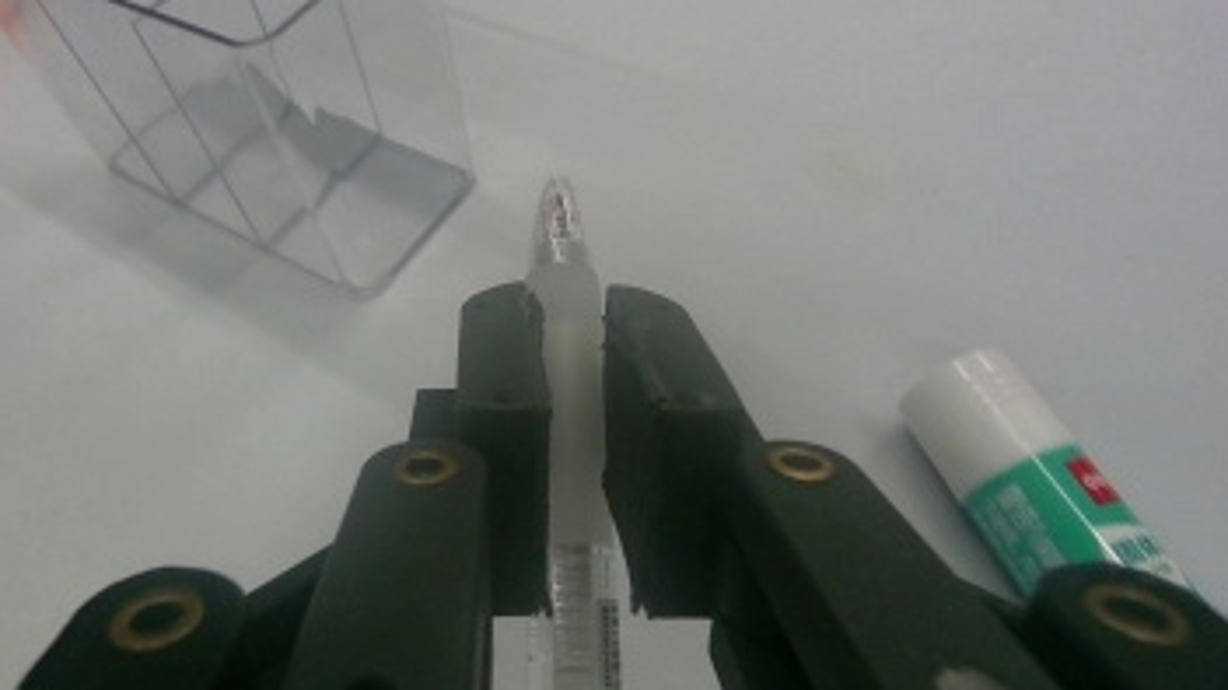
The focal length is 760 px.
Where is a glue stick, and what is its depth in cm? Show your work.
Pixel: (1037, 478)
Edges: (983, 538), (1087, 455)
Apparent span = sqrt((1087 - 983)^2 + (538 - 455)^2) = 133 px
Actual span: about 2.6 cm
Depth = focal length * actual span / apparent span = 760 * 2.6 / 133 = 14.9 cm
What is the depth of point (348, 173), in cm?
19.5
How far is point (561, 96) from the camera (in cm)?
26.5
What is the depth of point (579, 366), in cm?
9.8
